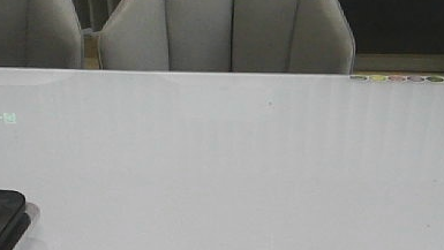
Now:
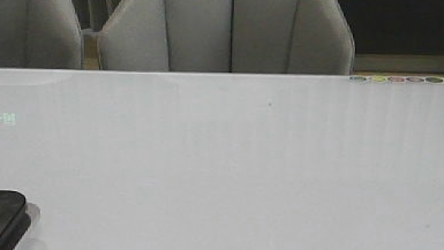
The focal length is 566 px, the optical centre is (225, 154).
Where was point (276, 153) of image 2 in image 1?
[276, 153]
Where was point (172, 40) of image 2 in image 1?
[172, 40]
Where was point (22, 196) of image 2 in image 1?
[21, 196]
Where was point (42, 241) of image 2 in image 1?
[41, 240]
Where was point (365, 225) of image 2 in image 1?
[365, 224]
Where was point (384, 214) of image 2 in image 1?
[385, 214]
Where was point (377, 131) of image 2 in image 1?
[378, 131]
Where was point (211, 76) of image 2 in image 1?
[211, 76]
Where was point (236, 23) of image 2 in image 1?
[237, 22]
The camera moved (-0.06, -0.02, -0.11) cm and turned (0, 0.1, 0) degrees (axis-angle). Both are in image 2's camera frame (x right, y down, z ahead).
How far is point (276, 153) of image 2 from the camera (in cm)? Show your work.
Same point in image 1: (276, 153)
Lens distortion: small
With the camera's turn undone = (276, 153) rotated by (0, -0.1, 0) degrees = (275, 153)
Shift in x = 275 - 276 = -1 px, too small to triangulate
Estimated depth ≈ 62.4 cm
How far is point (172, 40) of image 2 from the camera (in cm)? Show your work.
Same point in image 1: (172, 40)
Lens distortion: small
With the camera's turn undone = (172, 40) rotated by (0, -0.1, 0) degrees = (171, 40)
Shift in x = 171 - 172 = -1 px, too small to triangulate
Estimated depth ≈ 113.7 cm
